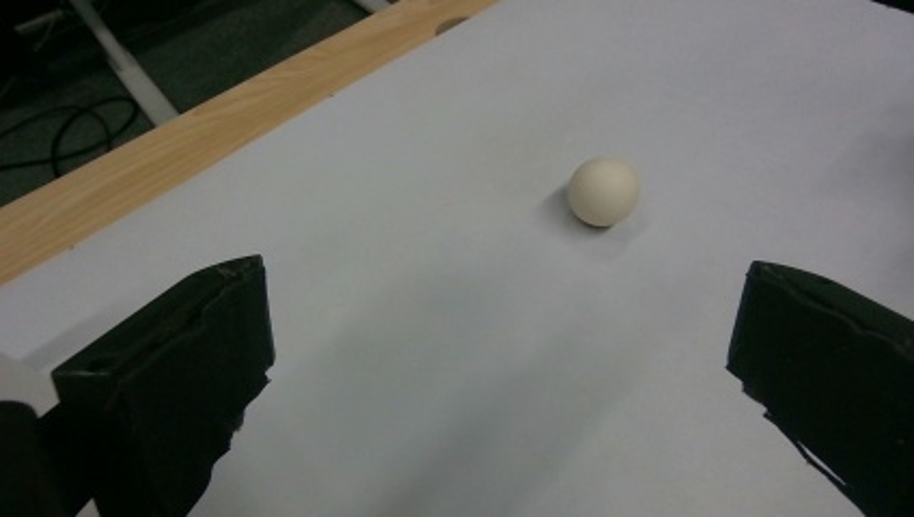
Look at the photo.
[request] Looking at the picture, what's the actual width of the ping-pong ball?
[reply] About 39 mm
[request] Need depth of the ping-pong ball from the camera.
[reply] About 258 mm
